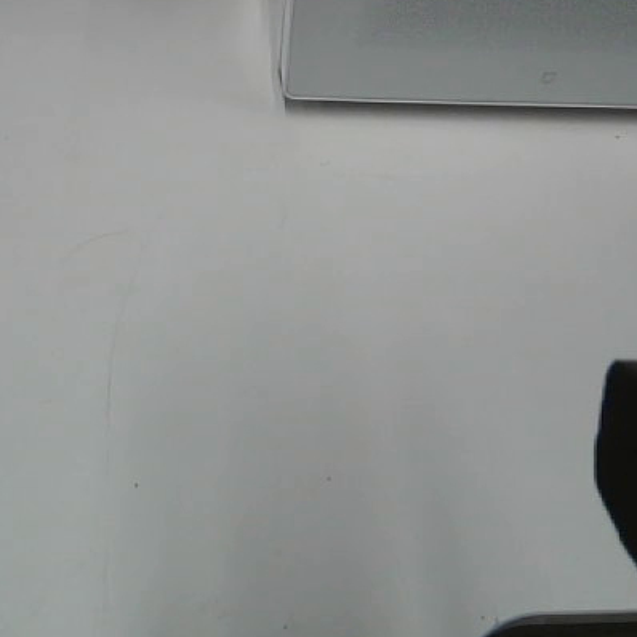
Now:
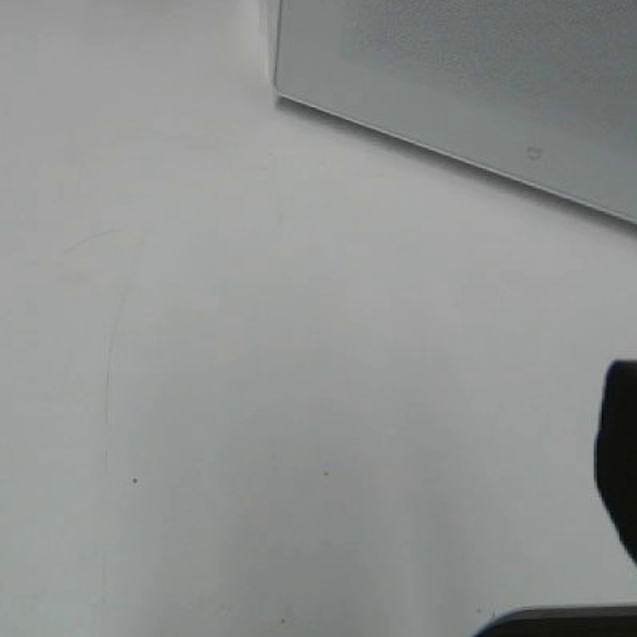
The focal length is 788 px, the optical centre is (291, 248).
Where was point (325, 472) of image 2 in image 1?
[328, 477]
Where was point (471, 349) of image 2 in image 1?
[474, 353]
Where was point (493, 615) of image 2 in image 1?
[497, 621]
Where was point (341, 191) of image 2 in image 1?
[344, 193]
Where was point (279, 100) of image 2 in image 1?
[287, 101]
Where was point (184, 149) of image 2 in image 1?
[186, 151]
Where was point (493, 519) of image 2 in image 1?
[496, 524]
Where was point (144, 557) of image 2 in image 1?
[146, 562]
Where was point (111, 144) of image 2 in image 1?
[112, 146]
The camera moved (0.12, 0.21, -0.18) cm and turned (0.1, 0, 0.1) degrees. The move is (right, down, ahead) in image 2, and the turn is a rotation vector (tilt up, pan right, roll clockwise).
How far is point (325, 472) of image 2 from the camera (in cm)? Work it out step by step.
Match in image 1: (328, 477)
Lens distortion: small
Corrected for the turn = (328, 477) rotated by (-0.1, 0, -0.1) degrees = (328, 478)
Shift in y = 478 - 472 = 6 px, too small to triangulate
Depth ≈ 37.8 cm
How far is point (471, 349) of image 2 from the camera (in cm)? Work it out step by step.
Match in image 1: (474, 353)
Lens distortion: small
Corrected for the turn = (474, 353) rotated by (-0.1, 0, -0.1) degrees = (474, 354)
Shift in y = 354 - 349 = 5 px, too small to triangulate
Depth ≈ 42.8 cm
